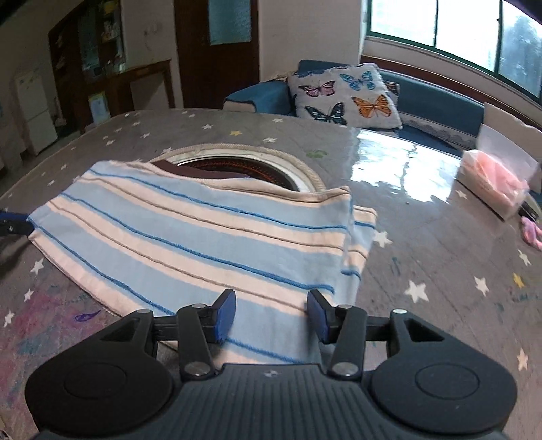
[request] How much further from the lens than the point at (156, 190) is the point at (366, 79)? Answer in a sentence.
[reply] Taking the point at (156, 190) as the reference, the point at (366, 79) is farther away by 0.91 m.
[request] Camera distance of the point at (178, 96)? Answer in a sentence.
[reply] The z-distance from the camera to the point at (178, 96) is 2.12 m.
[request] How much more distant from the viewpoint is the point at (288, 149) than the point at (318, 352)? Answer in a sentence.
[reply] Behind the point at (318, 352), at a greater camera distance, sits the point at (288, 149), by 0.23 m.
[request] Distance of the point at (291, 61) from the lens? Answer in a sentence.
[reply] The estimated depth of the point at (291, 61) from the camera is 1.59 m.
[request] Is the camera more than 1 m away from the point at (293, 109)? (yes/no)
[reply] Yes
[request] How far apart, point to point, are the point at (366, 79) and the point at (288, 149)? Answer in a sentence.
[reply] A string stretched from the point at (366, 79) to the point at (288, 149) would measure 1.27 m.
